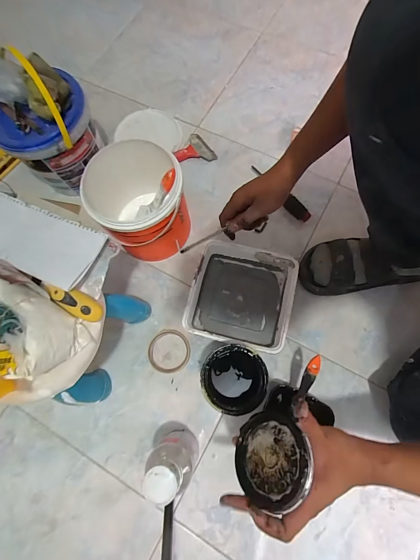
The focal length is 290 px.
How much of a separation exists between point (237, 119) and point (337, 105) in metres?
0.44

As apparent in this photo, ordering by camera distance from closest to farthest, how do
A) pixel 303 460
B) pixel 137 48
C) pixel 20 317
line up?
pixel 303 460 → pixel 20 317 → pixel 137 48

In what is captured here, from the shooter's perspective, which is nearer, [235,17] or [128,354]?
[128,354]

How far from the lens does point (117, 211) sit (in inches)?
24.74

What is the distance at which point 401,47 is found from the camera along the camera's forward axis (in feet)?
0.71

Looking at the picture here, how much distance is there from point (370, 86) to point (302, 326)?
443mm

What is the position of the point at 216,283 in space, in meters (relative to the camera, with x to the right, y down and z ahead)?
(0.013, 0.008, 0.637)

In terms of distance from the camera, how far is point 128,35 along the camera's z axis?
828 millimetres

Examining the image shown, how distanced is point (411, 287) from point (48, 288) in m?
0.69

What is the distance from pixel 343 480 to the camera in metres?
0.33

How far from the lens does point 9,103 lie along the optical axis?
55.3 centimetres

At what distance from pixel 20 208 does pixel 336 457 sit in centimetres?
57.8

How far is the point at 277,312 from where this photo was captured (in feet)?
2.01

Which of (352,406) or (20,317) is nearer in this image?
(20,317)

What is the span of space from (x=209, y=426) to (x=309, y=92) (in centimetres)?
86.7

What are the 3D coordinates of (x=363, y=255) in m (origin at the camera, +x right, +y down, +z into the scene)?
(0.312, -0.050, 0.581)

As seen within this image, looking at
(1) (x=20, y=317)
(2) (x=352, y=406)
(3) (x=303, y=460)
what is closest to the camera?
(3) (x=303, y=460)

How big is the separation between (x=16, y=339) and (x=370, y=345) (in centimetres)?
61.1

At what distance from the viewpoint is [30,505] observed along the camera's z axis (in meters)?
0.53

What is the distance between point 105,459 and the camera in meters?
0.55

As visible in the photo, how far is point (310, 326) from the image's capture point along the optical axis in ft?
1.97

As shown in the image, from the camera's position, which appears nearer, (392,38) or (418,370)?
(392,38)

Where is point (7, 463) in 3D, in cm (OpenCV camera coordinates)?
(-39.2, 35.5, 55.5)
